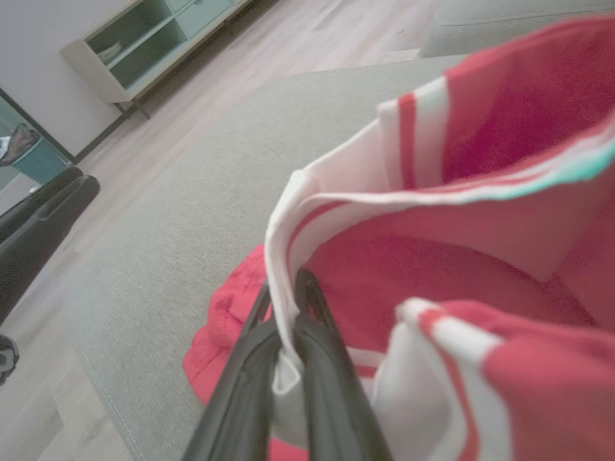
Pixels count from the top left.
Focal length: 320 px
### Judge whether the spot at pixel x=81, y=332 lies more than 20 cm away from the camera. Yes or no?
Yes.

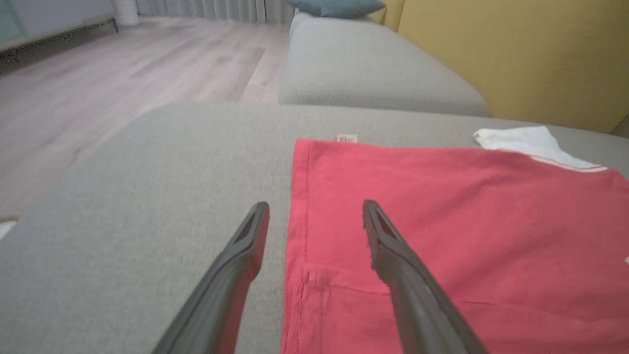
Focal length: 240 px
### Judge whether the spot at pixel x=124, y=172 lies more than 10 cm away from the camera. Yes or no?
Yes.

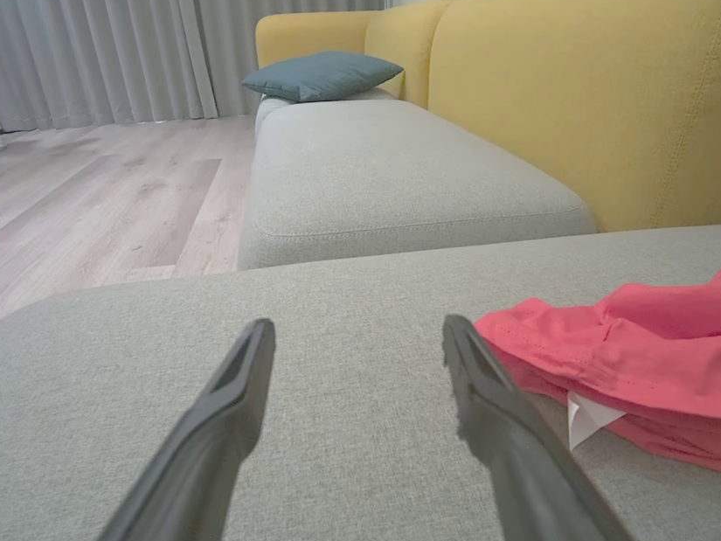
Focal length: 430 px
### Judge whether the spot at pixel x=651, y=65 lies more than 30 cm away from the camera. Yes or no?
Yes.

